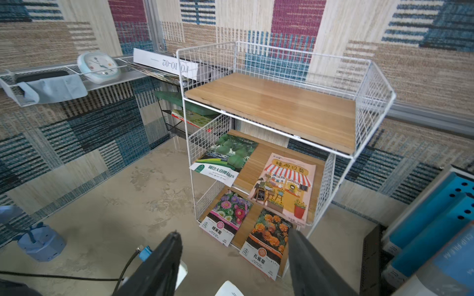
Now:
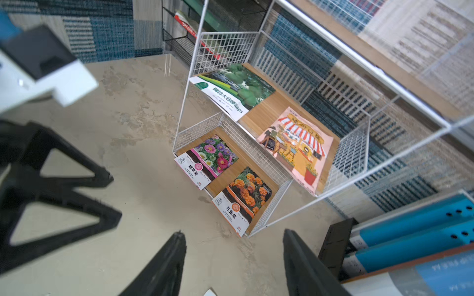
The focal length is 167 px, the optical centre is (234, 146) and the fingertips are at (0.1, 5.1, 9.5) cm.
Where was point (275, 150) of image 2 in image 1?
[265, 199]
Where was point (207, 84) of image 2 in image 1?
[204, 165]
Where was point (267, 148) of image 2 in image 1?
[258, 200]
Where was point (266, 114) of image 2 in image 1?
[254, 169]
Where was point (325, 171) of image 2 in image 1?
[314, 199]
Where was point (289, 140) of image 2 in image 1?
[276, 184]
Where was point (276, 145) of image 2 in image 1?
[265, 193]
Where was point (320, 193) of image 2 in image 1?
[311, 222]
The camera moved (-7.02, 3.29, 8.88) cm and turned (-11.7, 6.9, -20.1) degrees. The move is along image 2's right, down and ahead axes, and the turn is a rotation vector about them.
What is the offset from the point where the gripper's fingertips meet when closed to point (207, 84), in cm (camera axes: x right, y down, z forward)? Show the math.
Same point in image 1: (204, 165)
Lens distortion: small, but non-square pixels can throw off triangulation
Depth ≈ 30.8 cm
Right of the camera ≈ -4.9 cm
Down from the camera ≈ -10.7 cm
Offset = (right, down, depth) - fingertips = (-4.9, -10.7, 30.8) - (0.1, 5.1, 9.5) = (-5.0, -15.8, 21.3) cm
Between the fingers? no
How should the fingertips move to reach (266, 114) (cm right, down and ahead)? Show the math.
Same point in image 1: (254, 169)
Lens distortion: small
Corrected for the turn = (254, 169) rotated by (11.7, -6.9, 20.1) degrees = (231, 137)
Shift in x = 231 - 266 = -35 px
Pixels from centre = 231 - 234 = -3 px
Depth = (focal length * move right - pixels from centre * move ahead) / shift = (167 * (-7.02) - (-3) * 8.88) / (-35) = (-1172.34 - (-26.64)) / (-35) = -1145.7 / (-35) = 32.7 cm
Right of the camera ≈ 6.4 cm
Down from the camera ≈ -5.8 cm
Offset = (right, down, depth) - fingertips = (6.4, -5.8, 32.7) - (0.1, 5.1, 9.5) = (6.3, -10.9, 23.2) cm
Between the fingers? no
